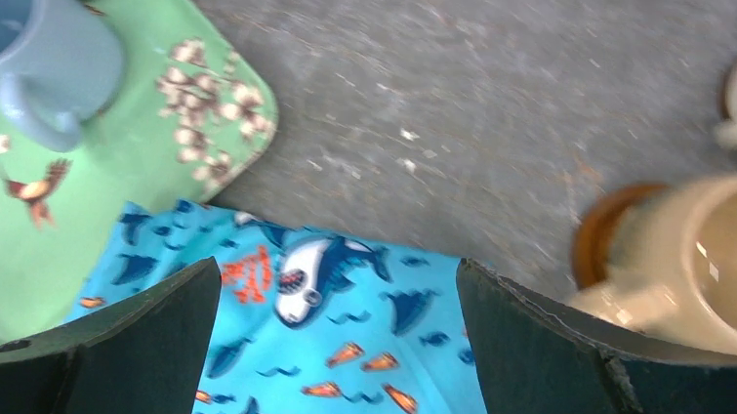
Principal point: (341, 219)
- How many cm is the beige cup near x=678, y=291 from the camera along each axis? The axes are x right, y down, z forward; give signed x, y, z.
= (16.7, 3.6, 20.6)
